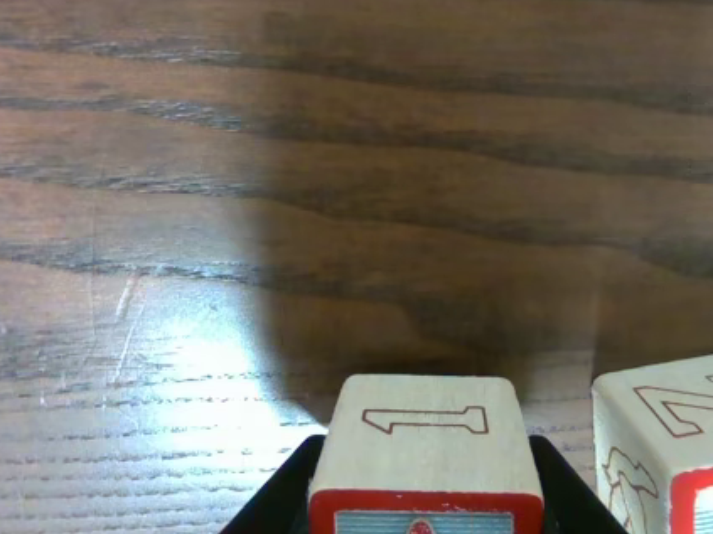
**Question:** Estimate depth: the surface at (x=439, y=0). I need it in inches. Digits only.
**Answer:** 3.3

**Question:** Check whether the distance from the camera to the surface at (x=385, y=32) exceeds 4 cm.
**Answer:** yes

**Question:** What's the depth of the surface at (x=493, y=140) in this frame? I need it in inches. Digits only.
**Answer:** 3.5

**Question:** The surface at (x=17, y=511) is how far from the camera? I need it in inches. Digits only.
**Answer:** 4.4

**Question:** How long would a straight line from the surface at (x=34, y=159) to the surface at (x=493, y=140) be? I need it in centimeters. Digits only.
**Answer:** 7.4

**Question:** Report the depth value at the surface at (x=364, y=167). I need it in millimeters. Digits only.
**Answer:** 91

